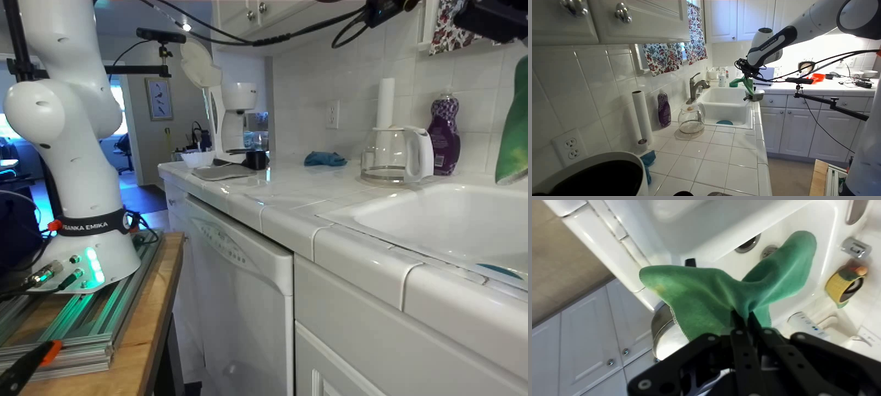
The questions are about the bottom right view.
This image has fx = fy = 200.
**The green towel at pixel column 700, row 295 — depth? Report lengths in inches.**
6.9 in or so.

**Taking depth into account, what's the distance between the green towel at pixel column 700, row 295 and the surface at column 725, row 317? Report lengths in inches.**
They're about 1.1 in apart.

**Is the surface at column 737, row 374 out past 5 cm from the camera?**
Yes.

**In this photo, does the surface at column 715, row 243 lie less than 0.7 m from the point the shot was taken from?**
Yes.

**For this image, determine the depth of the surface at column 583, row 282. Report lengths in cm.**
Its depth is about 120.1 cm.

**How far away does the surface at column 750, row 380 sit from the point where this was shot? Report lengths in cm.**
That's 7.8 cm.

